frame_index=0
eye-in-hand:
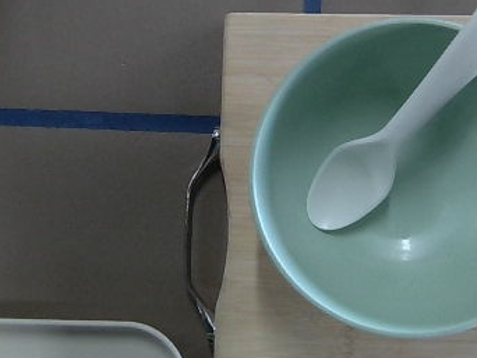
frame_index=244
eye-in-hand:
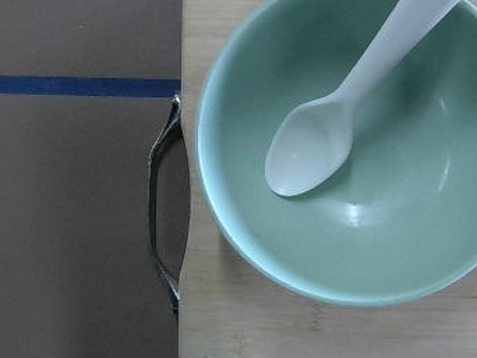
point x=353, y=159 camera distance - 308 mm
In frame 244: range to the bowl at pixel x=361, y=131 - 307 mm
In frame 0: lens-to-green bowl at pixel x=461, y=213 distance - 310 mm
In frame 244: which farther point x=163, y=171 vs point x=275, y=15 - point x=163, y=171
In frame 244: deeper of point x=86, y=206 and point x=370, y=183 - point x=86, y=206
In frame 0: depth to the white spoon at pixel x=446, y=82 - 273 mm
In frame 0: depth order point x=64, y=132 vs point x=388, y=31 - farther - point x=64, y=132
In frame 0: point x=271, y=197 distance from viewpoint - 290 mm
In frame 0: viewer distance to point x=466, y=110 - 303 mm
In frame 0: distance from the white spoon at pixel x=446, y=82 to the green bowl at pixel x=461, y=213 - 72 mm
